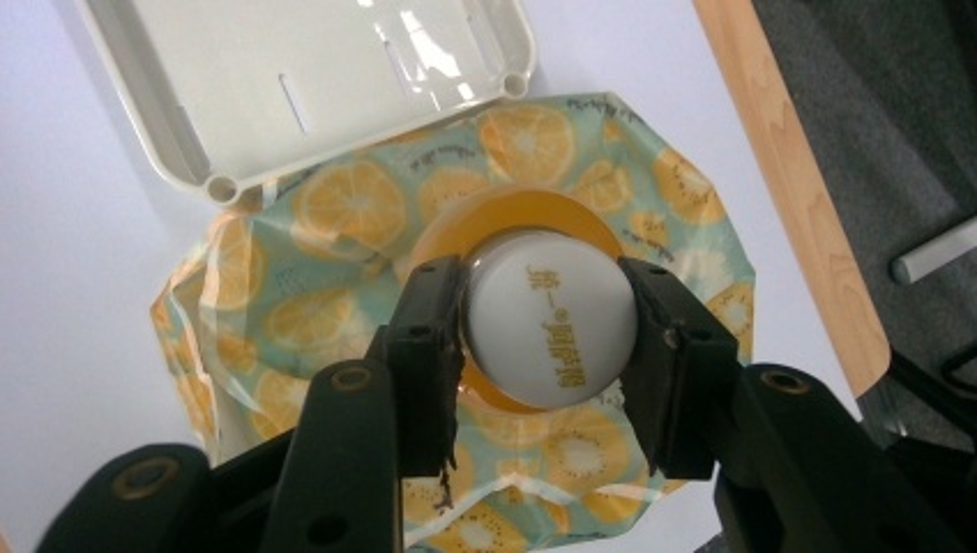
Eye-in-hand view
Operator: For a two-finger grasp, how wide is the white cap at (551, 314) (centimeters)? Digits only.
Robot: 3.2
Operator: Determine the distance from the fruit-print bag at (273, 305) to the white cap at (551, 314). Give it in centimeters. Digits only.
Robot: 19.3
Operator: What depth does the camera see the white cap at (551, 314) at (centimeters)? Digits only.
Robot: 9.1
